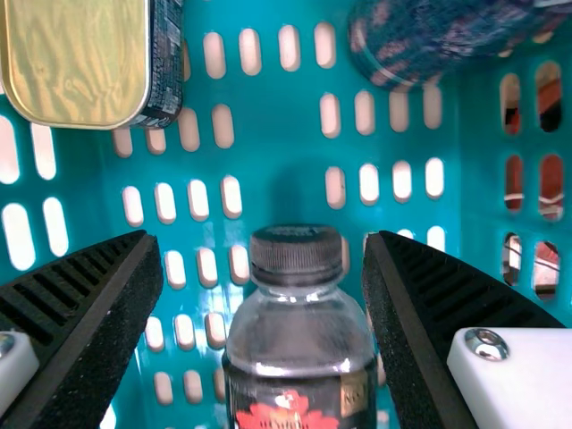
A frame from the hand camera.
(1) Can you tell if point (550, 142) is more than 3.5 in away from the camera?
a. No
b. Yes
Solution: b
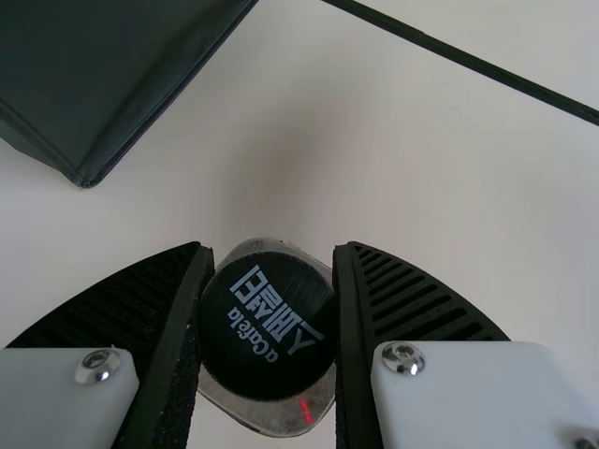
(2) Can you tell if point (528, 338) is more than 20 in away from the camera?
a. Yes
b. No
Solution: b
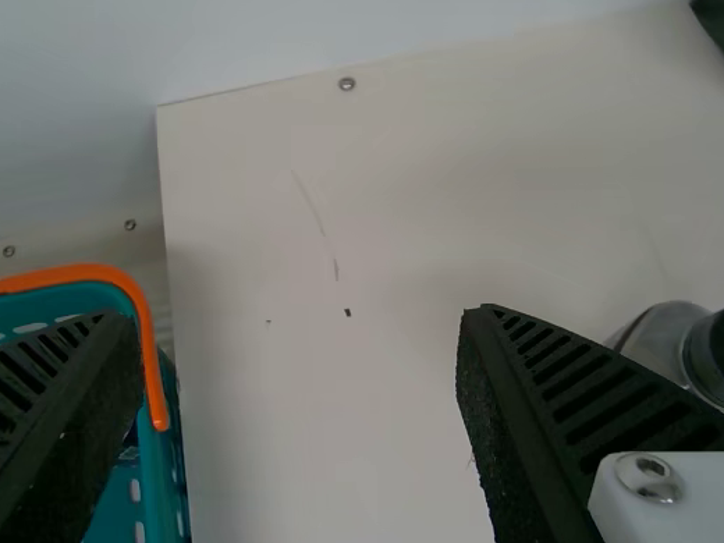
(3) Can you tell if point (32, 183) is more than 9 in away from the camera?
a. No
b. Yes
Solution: b
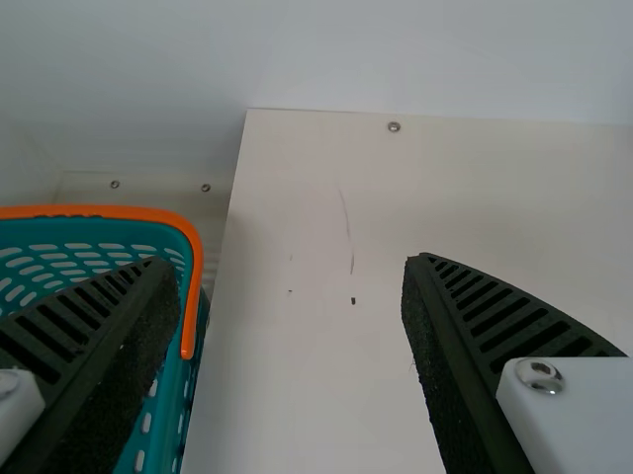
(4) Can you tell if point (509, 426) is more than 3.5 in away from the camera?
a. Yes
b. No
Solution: b
